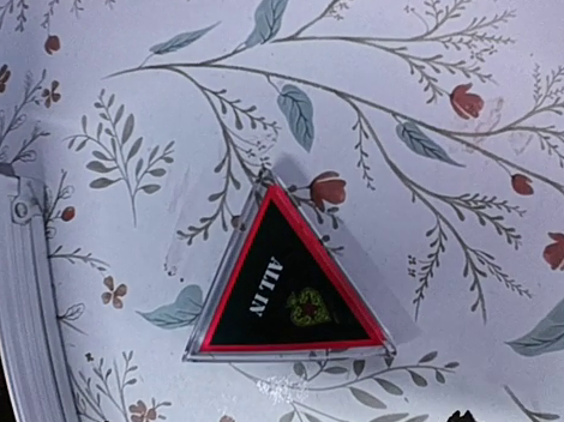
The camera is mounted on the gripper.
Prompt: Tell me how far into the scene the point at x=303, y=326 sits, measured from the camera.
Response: 12.3 centimetres

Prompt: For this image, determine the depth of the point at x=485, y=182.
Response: 11.6 centimetres

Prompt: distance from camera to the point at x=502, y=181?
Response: 11.4 centimetres

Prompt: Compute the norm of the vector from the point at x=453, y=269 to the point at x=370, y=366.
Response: 4.0 centimetres

